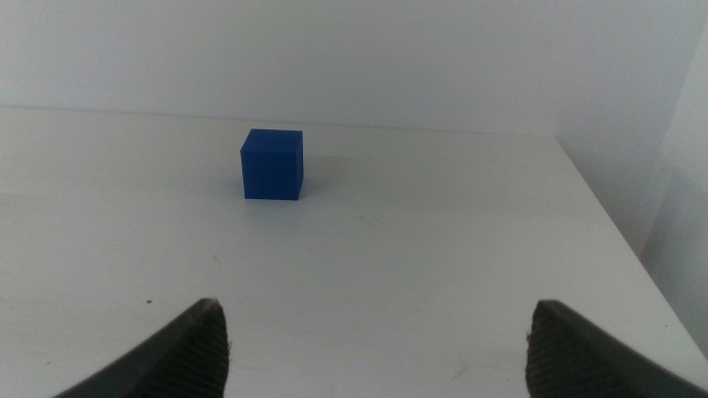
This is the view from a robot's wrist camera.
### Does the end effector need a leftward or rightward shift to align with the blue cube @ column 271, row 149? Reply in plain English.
The blue cube @ column 271, row 149 is positioned to the gripper's left.

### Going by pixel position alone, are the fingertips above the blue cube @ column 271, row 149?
No.

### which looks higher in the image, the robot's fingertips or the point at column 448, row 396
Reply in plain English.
In the image, the robot's fingertips appear higher than the point at column 448, row 396.

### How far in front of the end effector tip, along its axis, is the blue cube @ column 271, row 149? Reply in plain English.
The forward offset of the blue cube @ column 271, row 149 from the gripper's fingertips along the gripper's pointing direction is 33.5 centimetres.

